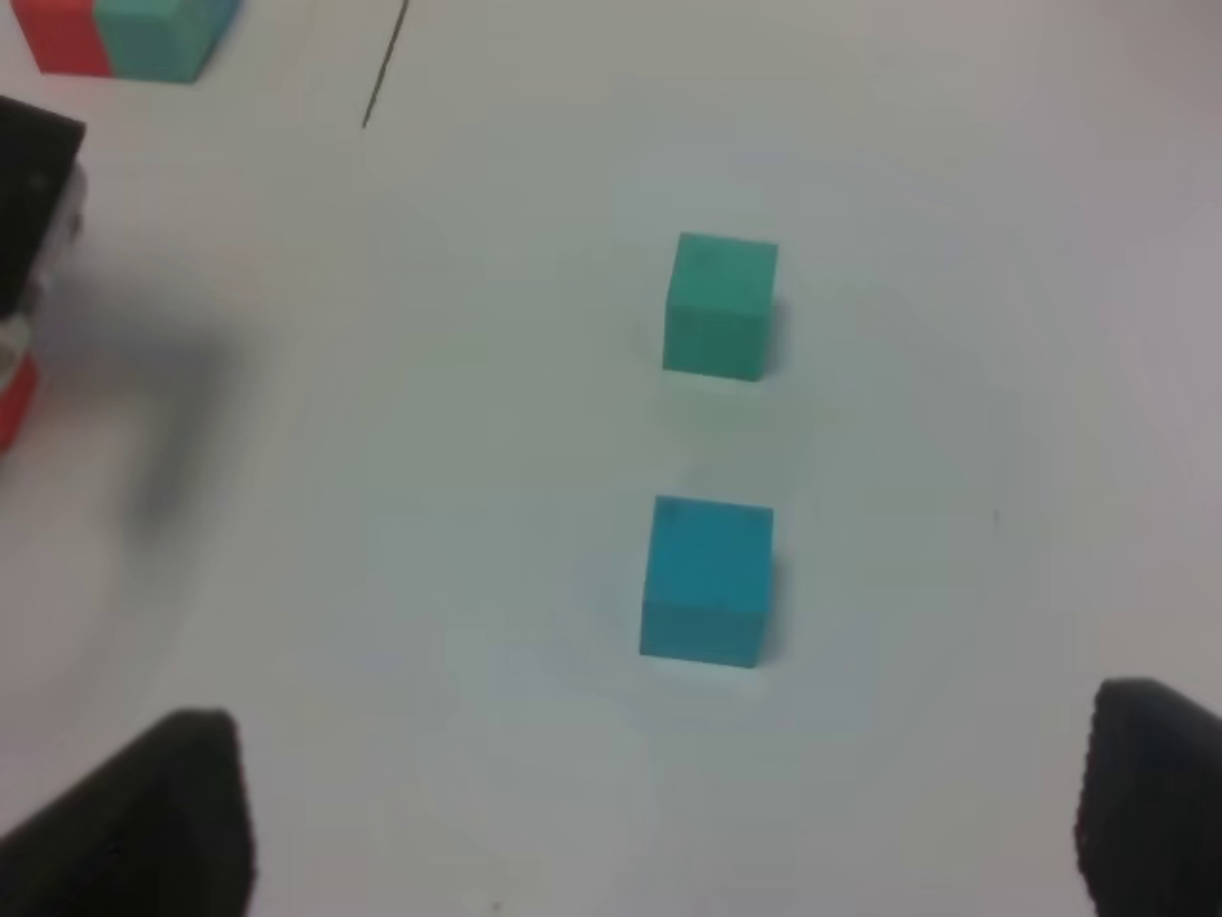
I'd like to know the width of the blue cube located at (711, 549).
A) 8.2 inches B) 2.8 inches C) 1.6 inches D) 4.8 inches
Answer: C
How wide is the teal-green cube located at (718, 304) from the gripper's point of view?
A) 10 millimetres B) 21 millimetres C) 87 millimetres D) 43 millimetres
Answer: D
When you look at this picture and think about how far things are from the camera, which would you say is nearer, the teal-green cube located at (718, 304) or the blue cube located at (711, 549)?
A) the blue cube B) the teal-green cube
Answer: A
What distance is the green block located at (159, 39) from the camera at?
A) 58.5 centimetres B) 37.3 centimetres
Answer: A
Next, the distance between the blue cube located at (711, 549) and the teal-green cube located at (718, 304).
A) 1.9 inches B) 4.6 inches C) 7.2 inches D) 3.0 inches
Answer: B
